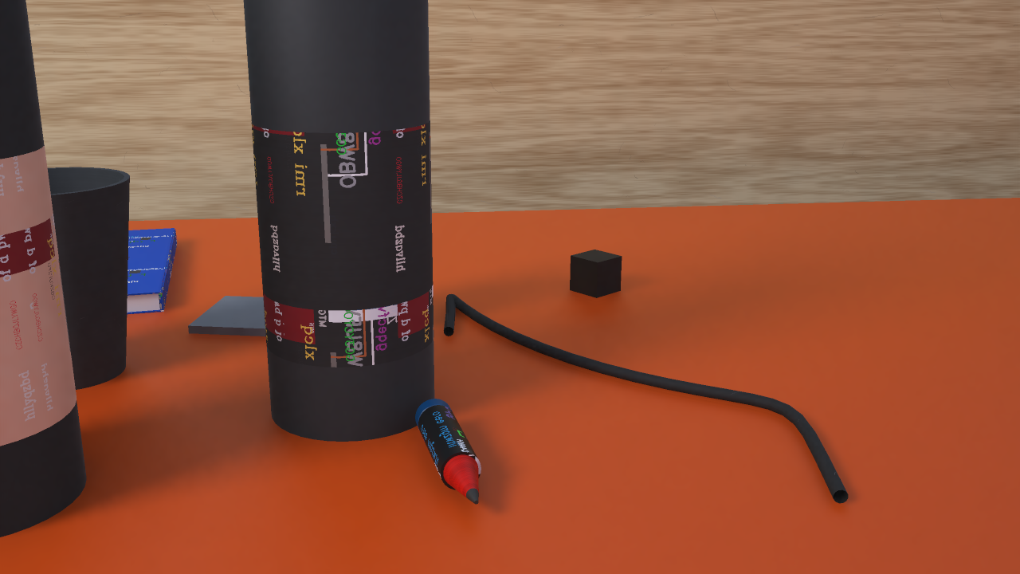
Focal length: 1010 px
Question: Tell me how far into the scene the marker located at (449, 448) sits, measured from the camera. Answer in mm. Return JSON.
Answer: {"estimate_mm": 458}

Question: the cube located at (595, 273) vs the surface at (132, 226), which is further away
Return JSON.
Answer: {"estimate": "surface at (132, 226)"}

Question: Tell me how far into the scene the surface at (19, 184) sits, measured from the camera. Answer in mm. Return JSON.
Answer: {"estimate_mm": 398}

